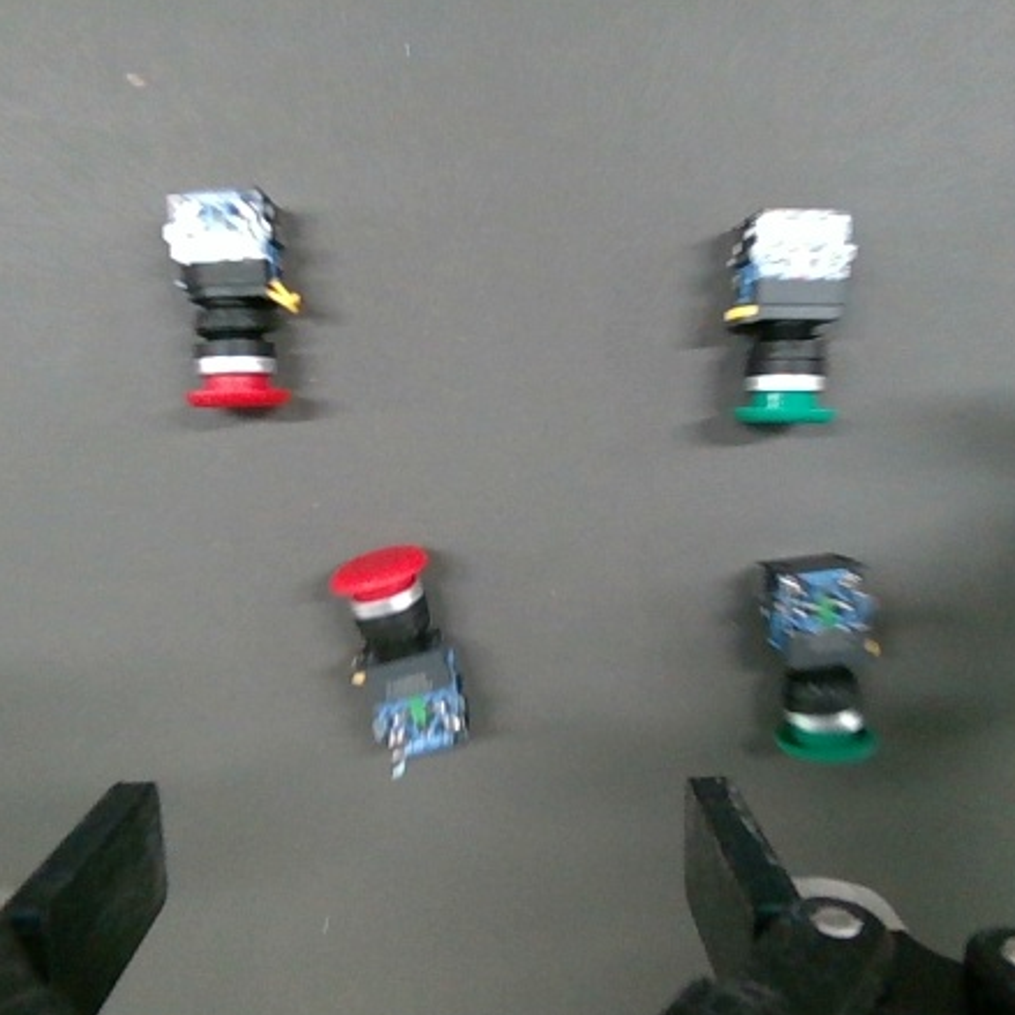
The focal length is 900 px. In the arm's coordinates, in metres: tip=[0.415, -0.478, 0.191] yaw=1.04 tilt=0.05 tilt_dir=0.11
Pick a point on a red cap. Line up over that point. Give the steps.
Red cap: at (387, 572)
Spot straight below the gripper: (445, 590)
Gap right in the picture ≈ -0.021 m
Gap up in the picture ≈ 0.014 m
Picture right, in the arm's axes = (cos(yaw), sin(yaw)) = (cos(1.04), sin(1.04)) = (0.506, 0.862)
Picture up, in the arm's axes = (-sin(yaw), cos(yaw)) = (-0.862, 0.506)
Move = gap right × picture right + gap up × picture up = -0.021 × (0.506, 0.862) + 0.014 × (-0.862, 0.506) = (-0.023, -0.011) m
Goal = tip + move = (0.415, -0.478) + (-0.023, -0.011) = (0.392, -0.489) m
Distance to move = √((-0.023)² + (-0.011)²) = 0.025 m
Lined up to begin with (within 0.02 m)? 0.025 ≥ 0.02, so no
